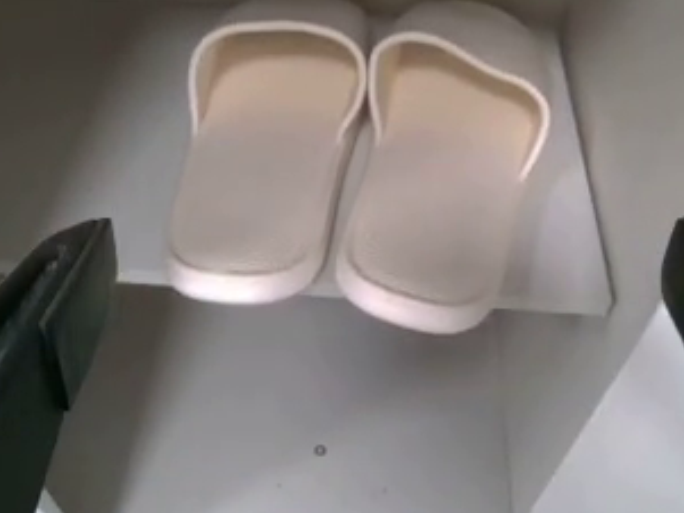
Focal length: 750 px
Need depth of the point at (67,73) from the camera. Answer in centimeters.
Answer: 38.3cm
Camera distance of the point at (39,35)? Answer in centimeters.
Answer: 40.0cm
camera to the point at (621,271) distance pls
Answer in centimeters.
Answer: 29.1cm
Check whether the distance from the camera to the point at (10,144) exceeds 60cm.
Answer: No
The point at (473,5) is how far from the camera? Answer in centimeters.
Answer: 38.3cm
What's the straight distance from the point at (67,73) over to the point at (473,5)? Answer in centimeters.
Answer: 21.1cm
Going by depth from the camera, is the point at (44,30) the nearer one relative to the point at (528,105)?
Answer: No
